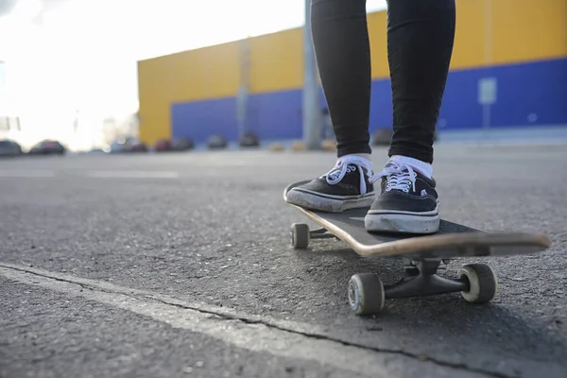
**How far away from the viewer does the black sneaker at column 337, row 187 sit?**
1.69 m from the camera.

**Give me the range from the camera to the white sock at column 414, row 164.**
It's roughly 1.52 m from the lens.

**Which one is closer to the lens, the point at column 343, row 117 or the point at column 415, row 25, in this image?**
The nearer one is the point at column 415, row 25.

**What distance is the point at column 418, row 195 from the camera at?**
Approximately 1.46 m.

